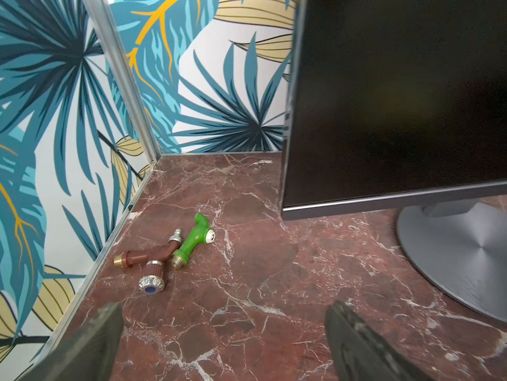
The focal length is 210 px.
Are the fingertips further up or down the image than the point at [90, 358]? up
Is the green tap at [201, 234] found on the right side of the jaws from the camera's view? nope
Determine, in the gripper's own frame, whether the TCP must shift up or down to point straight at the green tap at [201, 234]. down
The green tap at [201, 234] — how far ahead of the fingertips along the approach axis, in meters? around 0.237 meters
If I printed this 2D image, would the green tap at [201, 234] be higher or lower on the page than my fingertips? higher
